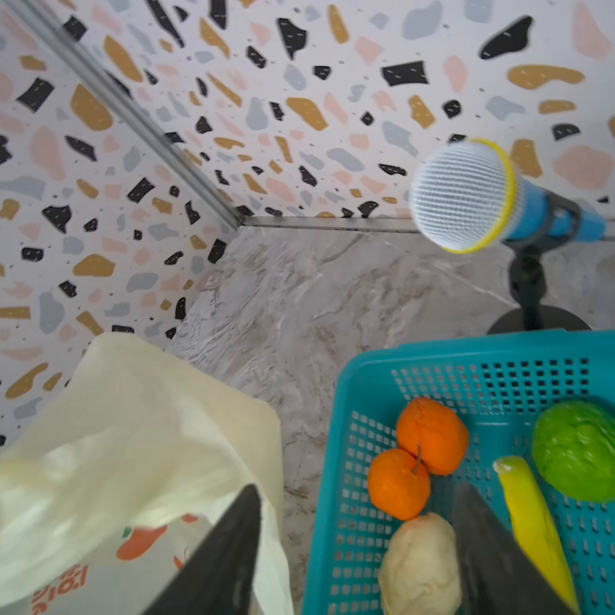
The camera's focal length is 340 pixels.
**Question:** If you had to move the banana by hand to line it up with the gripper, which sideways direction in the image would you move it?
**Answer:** Left.

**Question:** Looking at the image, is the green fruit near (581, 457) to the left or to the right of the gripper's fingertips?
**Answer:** Right.

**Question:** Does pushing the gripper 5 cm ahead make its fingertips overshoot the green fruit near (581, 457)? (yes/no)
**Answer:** No.

